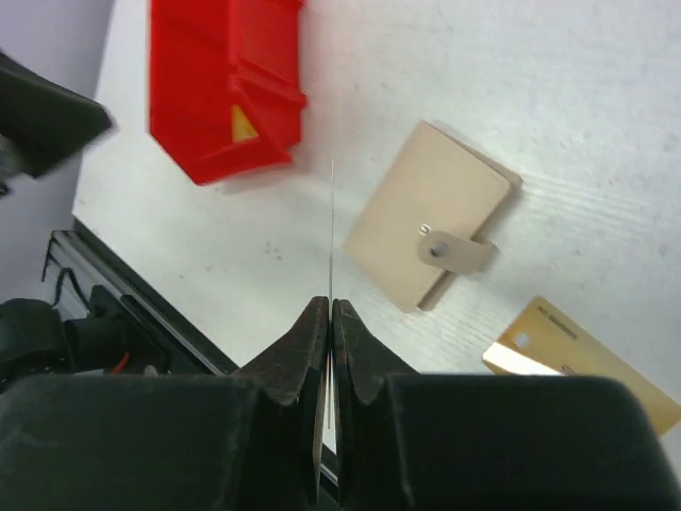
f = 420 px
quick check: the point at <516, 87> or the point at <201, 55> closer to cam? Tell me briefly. I'd say the point at <516, 87>.
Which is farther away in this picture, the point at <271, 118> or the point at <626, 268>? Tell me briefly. The point at <271, 118> is further away.
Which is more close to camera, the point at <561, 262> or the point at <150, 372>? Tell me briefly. The point at <561, 262> is closest.
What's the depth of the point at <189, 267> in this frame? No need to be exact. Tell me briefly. Depth: 45 cm.
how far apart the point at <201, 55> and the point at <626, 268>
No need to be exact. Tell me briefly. approx 38 cm
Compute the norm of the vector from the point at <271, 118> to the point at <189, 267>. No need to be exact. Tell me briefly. Looks like 21 cm.
